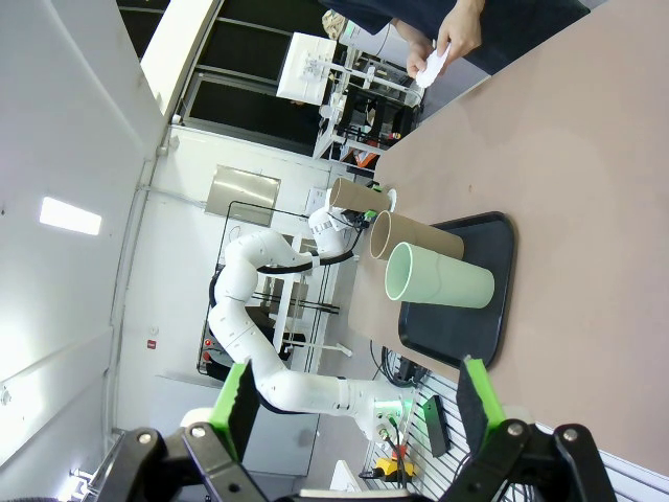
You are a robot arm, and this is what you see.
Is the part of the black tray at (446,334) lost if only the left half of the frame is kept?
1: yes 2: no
1: yes
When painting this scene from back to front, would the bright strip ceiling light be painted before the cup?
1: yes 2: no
1: yes
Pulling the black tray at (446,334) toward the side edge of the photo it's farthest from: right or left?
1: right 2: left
2: left
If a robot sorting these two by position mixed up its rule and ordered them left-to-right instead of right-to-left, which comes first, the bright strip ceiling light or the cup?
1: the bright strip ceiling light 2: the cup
1: the bright strip ceiling light
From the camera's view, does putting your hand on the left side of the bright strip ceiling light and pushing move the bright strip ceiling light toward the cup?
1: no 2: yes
2: yes
